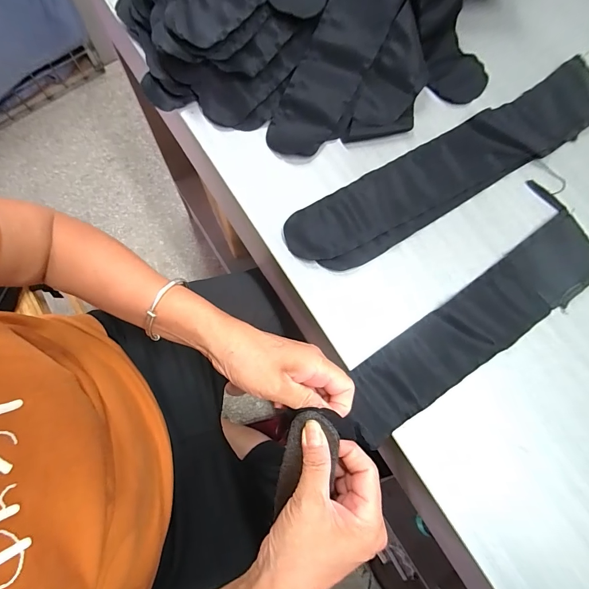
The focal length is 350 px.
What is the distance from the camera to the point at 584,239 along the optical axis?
0.407 m

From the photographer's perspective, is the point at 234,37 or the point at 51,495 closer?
the point at 51,495

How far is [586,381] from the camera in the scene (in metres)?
0.373

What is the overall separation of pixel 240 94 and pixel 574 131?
0.379 meters

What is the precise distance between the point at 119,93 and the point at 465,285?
4.489ft

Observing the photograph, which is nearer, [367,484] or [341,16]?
[367,484]

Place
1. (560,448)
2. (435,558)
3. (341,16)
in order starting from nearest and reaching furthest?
(560,448), (341,16), (435,558)

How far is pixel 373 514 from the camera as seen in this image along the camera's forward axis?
247mm

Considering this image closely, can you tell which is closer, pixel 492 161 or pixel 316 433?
pixel 316 433

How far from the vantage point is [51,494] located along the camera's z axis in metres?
0.223

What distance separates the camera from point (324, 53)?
39.9cm

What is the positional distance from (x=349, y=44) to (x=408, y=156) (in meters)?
0.134

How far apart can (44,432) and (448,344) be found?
1.199 feet

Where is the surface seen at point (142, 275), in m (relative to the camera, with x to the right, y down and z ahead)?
(-0.140, -0.017, 0.302)

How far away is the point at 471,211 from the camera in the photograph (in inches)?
16.09

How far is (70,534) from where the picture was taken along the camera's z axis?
22.5cm

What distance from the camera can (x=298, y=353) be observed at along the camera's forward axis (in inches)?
11.06

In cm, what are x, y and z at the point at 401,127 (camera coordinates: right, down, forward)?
(11.7, -18.7, 42.2)

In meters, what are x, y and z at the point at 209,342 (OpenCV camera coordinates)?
(-0.072, 0.040, 0.278)

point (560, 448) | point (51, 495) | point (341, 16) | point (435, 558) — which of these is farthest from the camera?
point (435, 558)

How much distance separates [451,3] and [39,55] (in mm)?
1203

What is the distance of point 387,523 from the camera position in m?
0.807

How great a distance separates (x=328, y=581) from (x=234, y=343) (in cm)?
17.7
